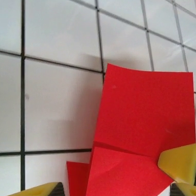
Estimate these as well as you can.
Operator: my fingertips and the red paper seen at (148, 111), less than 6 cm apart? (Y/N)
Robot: N
